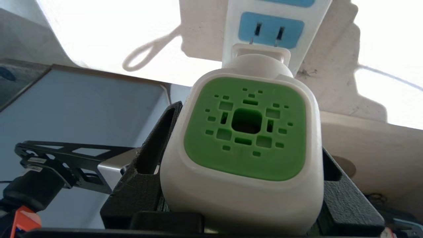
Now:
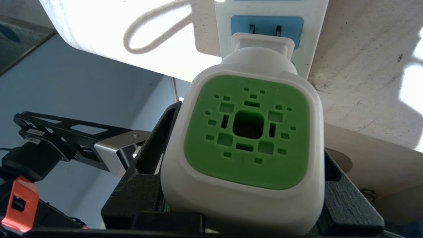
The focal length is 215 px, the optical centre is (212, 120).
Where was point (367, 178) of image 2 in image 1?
[372, 182]
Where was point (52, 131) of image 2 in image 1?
[54, 158]
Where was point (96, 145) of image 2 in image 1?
[99, 166]
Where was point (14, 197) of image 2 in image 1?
[16, 228]
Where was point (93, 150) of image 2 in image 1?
[96, 174]
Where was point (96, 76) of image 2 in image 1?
[93, 106]
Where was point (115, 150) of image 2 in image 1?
[118, 169]
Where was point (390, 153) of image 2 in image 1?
[390, 154]
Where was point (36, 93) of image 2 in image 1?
[33, 127]
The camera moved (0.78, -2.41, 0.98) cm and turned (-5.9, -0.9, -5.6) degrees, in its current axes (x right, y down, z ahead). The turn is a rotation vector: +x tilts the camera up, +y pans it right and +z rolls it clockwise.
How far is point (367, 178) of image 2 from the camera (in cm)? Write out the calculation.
In image 1: (372, 182)
Lens distortion: small
With the camera's turn undone = (372, 182) rotated by (5.9, 0.9, 5.6) degrees = (367, 174)
Disparity in y = 174 - 178 = -4 px, too small to triangulate
Depth: about 163.1 cm
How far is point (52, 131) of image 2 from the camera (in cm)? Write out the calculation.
In image 1: (54, 158)
Lens distortion: small
With the camera's turn undone = (54, 158) rotated by (5.9, 0.9, 5.6) degrees = (59, 120)
Disparity in y = 120 - 131 = -11 px
Pixels from centre = 120 - 120 = 0 px
Depth = (focal length * move down - pixels from centre * move ahead) / disparity = (215 * (-2.41) - 0 * 0.98) / (-11) = (-518.15 - 0) / (-11) = -518.15 / (-11) = 47.1 cm
